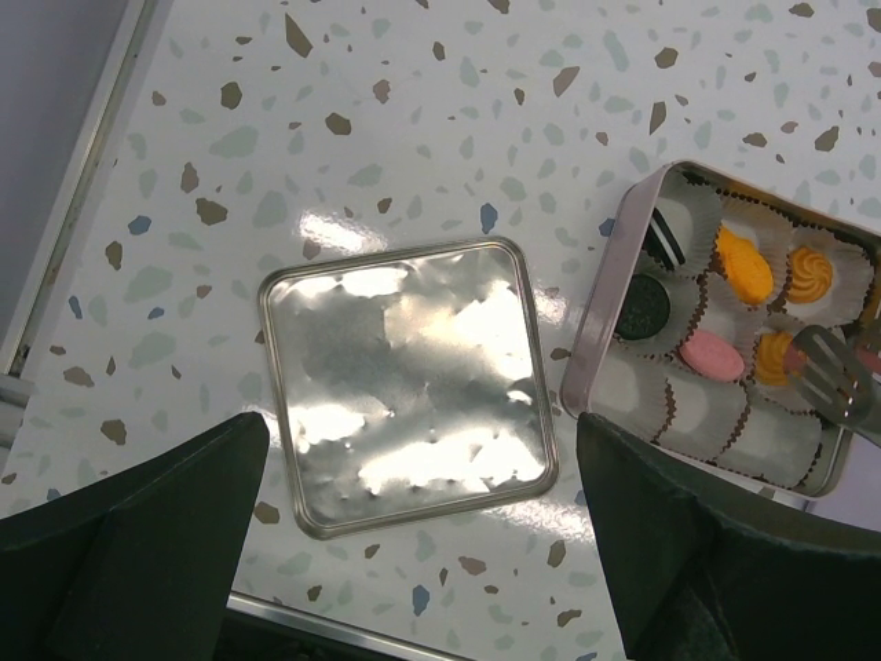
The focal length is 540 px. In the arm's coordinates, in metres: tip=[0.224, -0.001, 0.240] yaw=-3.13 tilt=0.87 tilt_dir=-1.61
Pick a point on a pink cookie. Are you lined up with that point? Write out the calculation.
Pink cookie: pixel (708, 354)
Where the gripper would land if lowered straight down: (410, 379)
Gap right in the picture ≈ 0.198 m
Gap up in the picture ≈ 0.019 m
Picture right, in the arm's axes = (cos(yaw), sin(yaw)) = (cos(-3.13), sin(-3.13)) = (-1.000, -0.012)
Picture up, in the arm's axes = (-sin(yaw), cos(yaw)) = (0.012, -1.000)
Move = gap right · picture right + gap up · picture up = 0.198 · (-1.000, -0.012) + 0.019 · (0.012, -1.000) = (-0.198, -0.021) m
Goal = tip + move = (0.224, -0.001) + (-0.198, -0.021) = (0.026, -0.022) m
Length of the move = √((-0.198)² + (-0.021)²) = 0.199 m
Lined up (within 0.02 m)? 0.199 ≥ 0.02, so no
